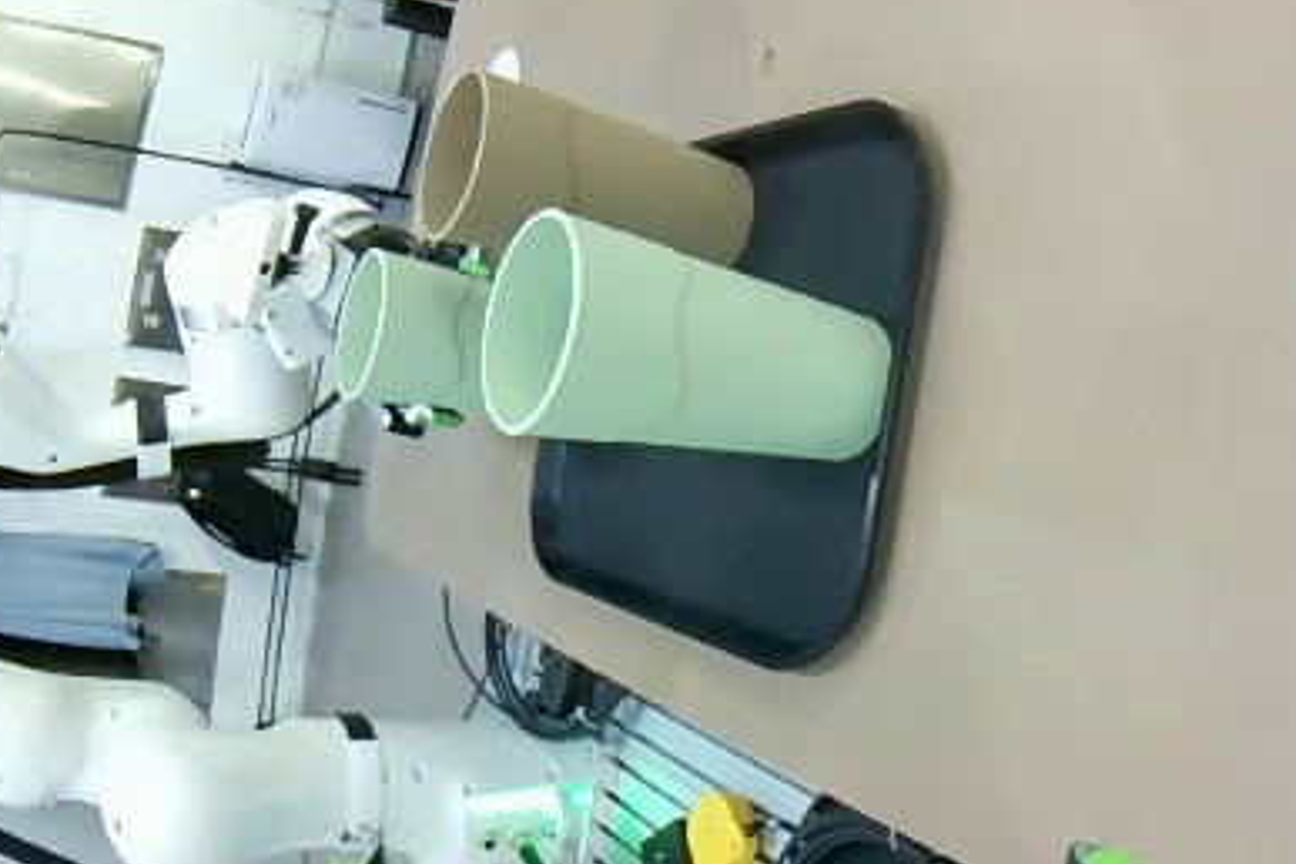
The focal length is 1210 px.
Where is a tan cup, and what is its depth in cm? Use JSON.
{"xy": [510, 149], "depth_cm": 53.0}
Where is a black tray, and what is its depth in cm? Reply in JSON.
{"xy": [748, 550], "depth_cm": 59.3}
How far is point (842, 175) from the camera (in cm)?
55.7
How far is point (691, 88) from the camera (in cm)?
69.7
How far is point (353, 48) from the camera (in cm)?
395.5
